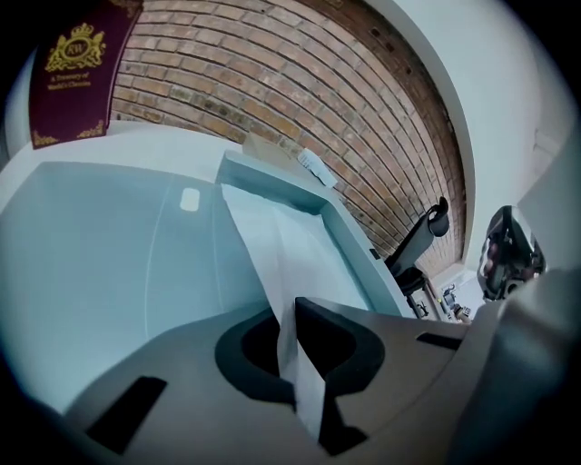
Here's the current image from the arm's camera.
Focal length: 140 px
Depth reading at the spot at pixel (168,290), in cm?
~7.5 cm

Depth reading at the spot at pixel (292,121), in cm?
~40.6 cm

Depth reading at the spot at pixel (205,203), in cm?
~14.3 cm

Depth reading at the spot at pixel (190,166), in cm?
~16.3 cm

Depth reading at the spot at pixel (386,141), in cm?
~44.4 cm

Depth reading at the spot at pixel (193,134), in cm?
~22.7 cm

